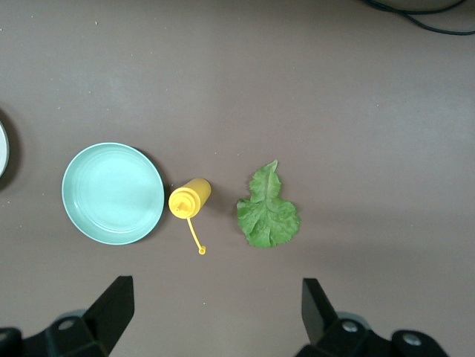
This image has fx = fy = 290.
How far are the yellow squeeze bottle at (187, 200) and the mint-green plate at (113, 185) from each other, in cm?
Around 22.8 centimeters.
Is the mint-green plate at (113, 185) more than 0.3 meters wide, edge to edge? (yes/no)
No.
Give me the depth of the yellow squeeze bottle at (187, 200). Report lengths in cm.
Around 41.3 centimeters.
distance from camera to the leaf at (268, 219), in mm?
Around 559 millimeters.
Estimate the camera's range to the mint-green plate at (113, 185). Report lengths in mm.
Around 561 millimeters.
